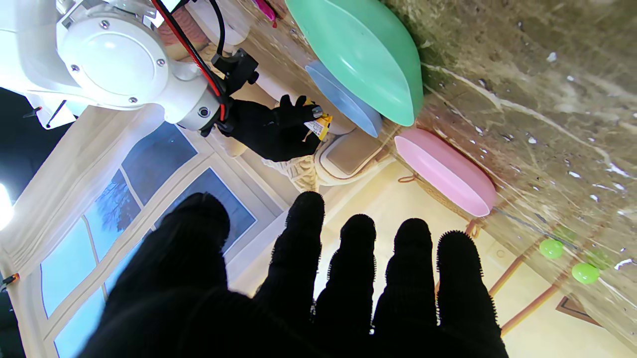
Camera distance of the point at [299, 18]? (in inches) 9.1 inches
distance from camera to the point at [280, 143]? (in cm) 37.5 centimeters
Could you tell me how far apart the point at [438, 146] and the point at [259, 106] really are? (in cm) 21.6 centimeters
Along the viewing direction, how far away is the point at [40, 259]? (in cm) 79.3 centimeters
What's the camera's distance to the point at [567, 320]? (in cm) 47.7 centimeters
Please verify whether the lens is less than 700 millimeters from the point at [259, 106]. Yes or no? yes
